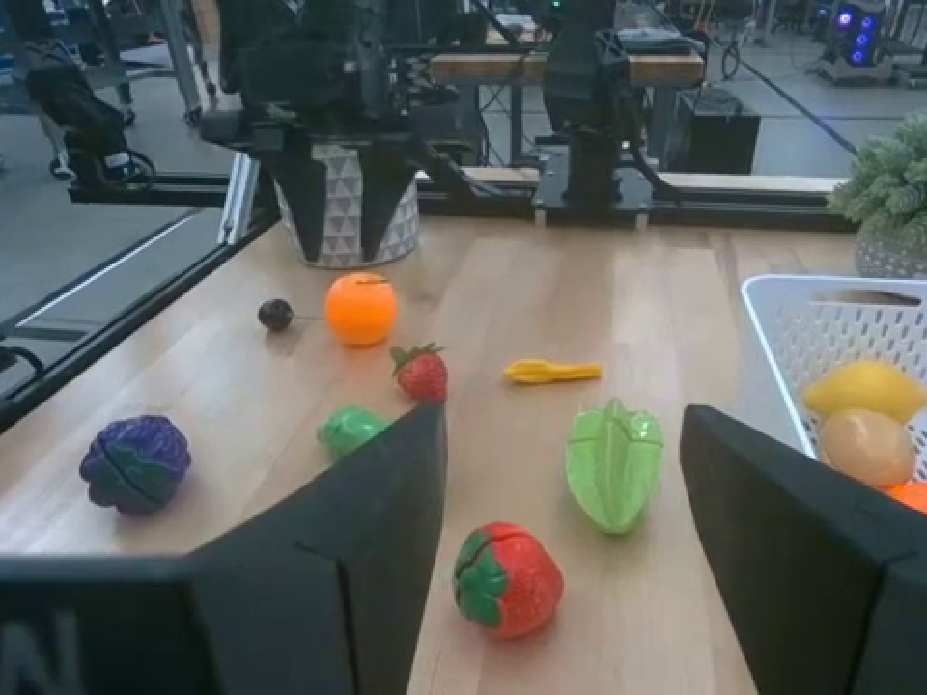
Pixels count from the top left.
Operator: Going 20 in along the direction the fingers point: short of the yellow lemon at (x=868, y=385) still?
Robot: No.
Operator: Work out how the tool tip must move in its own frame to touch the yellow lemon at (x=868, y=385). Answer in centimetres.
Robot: right: 19.3, down: 8.8, forward: 22.4
